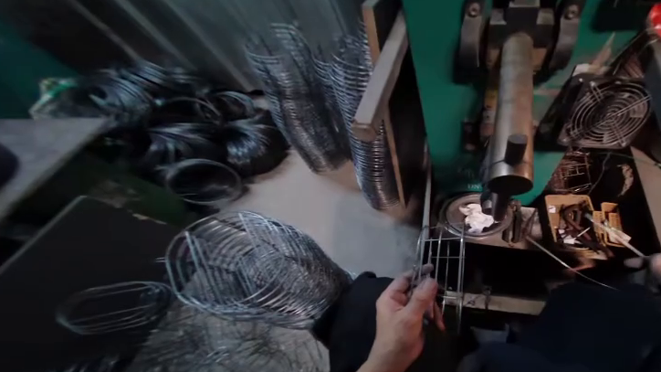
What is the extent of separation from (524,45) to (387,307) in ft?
1.473

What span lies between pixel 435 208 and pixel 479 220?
184mm

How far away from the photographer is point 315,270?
0.547 meters

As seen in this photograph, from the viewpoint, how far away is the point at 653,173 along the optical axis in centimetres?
53.2

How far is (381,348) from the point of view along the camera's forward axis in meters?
0.279

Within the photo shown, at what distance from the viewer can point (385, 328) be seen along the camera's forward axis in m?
0.293

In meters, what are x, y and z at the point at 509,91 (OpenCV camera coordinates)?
(0.183, -0.139, 0.283)

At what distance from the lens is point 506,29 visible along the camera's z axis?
0.357 metres

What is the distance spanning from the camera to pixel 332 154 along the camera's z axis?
53.15 inches

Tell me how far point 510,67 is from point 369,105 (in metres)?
0.186

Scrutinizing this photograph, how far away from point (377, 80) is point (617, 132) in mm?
436

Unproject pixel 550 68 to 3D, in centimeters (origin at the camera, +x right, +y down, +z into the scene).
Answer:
(30.8, -23.6, 36.9)

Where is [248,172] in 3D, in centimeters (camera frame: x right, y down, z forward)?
(-32.2, -6.5, 153.1)

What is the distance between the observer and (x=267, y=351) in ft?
3.114

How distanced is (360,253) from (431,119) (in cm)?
66.1

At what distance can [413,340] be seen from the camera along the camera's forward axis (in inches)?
10.84

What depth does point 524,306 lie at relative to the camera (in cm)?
61.8

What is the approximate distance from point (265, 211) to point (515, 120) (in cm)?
121.7
